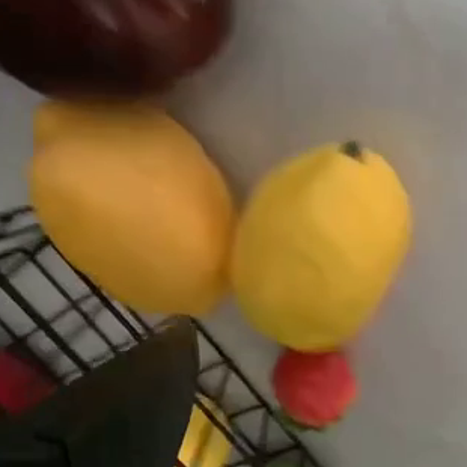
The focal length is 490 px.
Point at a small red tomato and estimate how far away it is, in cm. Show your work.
Location: (314, 380)
Edge pixels: (275, 387), (356, 391)
Size in pixels = sqrt((356 - 275)^2 + (391 - 387)^2) = 81 px
Physical size: about 3.1 cm
Depth = focal length * physical size / size in pixels = 490 * 3.1 / 81 = 18.8 cm
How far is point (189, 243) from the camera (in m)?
0.144
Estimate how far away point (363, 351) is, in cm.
20.4
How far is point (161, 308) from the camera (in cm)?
16.1
